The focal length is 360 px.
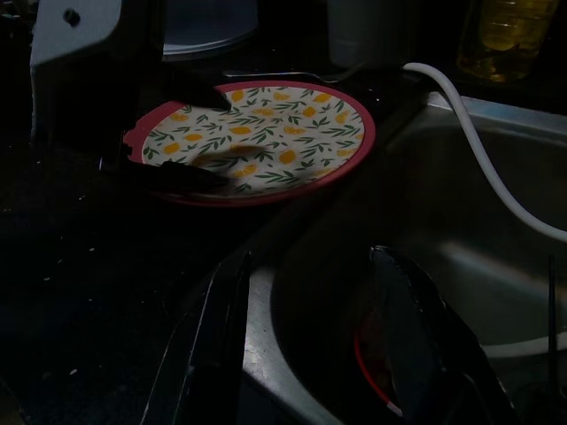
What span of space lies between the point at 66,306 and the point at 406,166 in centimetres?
32.0

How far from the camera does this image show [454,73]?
0.410m

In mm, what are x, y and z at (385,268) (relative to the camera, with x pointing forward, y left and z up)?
(97, -28, -17)

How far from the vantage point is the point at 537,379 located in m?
0.341

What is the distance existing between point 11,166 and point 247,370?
0.908 ft

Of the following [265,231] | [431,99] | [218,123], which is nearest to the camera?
[265,231]

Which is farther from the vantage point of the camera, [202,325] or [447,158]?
[447,158]

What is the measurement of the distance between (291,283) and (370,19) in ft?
1.010

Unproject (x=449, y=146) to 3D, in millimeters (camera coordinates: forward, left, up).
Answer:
(386, -179, 64)

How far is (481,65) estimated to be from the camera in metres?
0.400

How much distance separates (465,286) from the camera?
42.9 centimetres

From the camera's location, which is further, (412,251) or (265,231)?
(412,251)

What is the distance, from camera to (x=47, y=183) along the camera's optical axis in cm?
28.8

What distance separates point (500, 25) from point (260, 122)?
0.276 m

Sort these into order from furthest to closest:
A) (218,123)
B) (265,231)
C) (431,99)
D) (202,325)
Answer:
1. (431,99)
2. (218,123)
3. (265,231)
4. (202,325)

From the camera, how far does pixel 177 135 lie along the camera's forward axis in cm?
32.4

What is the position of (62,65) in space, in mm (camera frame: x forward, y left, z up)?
(159, 98, 62)

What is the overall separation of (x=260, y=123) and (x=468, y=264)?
0.985 feet

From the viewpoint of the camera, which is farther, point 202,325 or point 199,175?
point 199,175

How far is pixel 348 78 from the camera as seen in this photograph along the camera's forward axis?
41.8 centimetres

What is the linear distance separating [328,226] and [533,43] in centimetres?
29.9

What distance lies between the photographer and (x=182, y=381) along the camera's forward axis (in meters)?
0.062

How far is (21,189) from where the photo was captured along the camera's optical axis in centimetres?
28.3
